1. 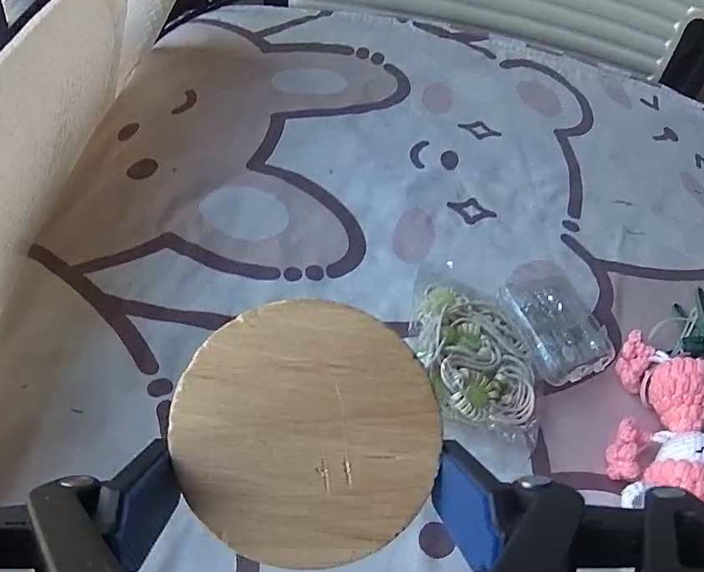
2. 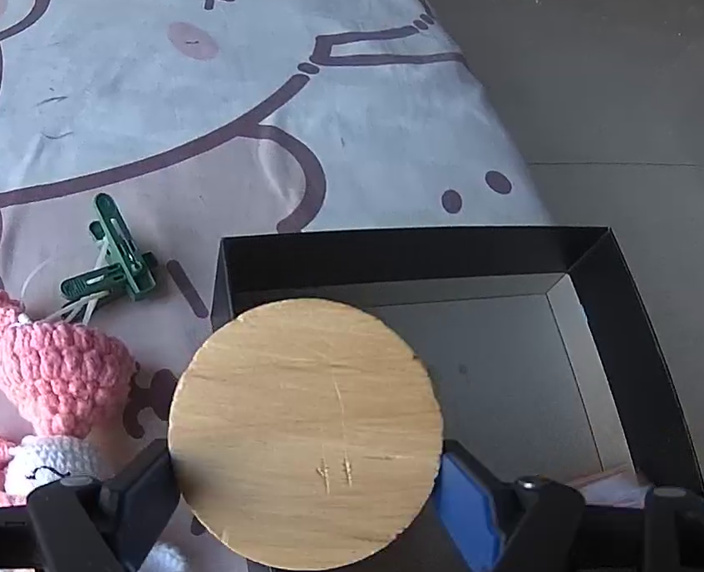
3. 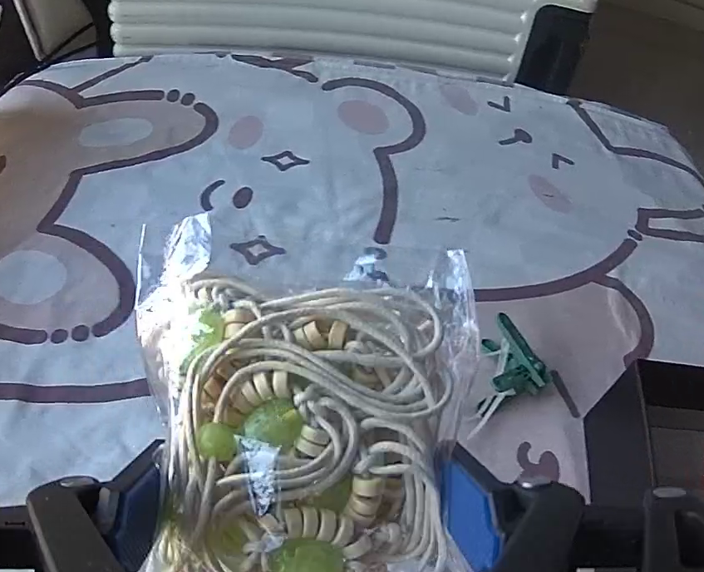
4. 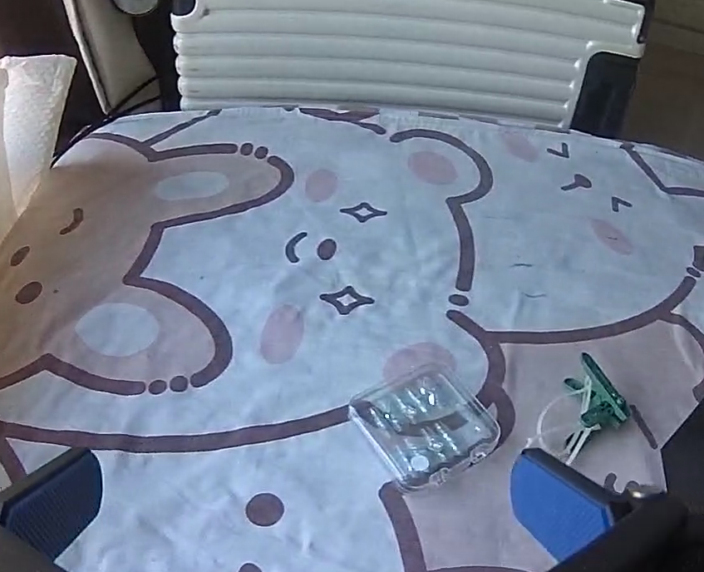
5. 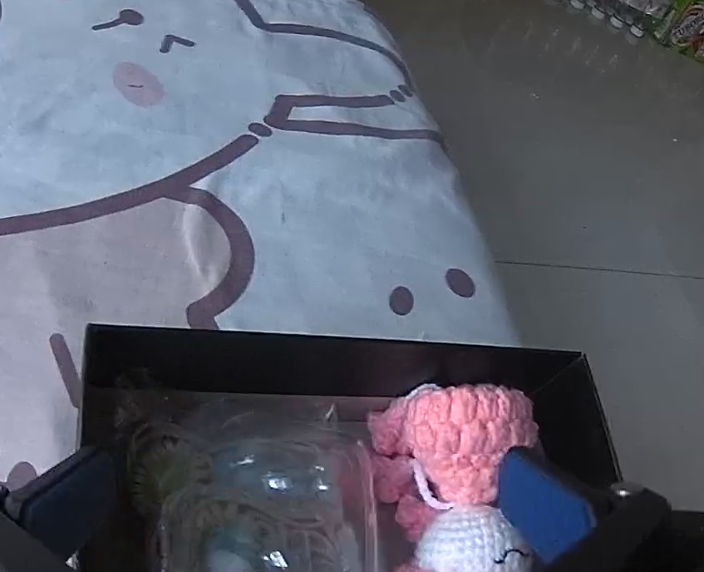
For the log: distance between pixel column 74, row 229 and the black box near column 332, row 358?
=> roughly 0.134 metres
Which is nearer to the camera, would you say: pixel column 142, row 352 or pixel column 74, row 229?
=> pixel column 142, row 352
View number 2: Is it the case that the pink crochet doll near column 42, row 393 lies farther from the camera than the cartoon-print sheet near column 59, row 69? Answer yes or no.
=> no
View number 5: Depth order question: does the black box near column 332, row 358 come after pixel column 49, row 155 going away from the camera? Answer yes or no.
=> no
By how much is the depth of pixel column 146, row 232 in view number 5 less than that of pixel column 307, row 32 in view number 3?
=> 0.287 metres
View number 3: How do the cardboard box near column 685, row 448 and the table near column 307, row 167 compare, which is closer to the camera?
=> the cardboard box
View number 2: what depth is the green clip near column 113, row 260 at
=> roughly 0.260 metres
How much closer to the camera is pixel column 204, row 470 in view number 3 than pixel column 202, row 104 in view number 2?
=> 0.193 metres
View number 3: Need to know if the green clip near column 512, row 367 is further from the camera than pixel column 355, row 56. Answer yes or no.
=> no
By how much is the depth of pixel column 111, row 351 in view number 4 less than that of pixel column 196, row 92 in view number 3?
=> 0.116 metres
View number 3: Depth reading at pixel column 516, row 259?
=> roughly 0.425 metres
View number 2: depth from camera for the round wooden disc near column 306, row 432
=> roughly 0.125 metres
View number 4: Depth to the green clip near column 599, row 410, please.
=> roughly 0.364 metres
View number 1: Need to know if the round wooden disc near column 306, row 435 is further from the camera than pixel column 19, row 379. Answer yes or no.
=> no
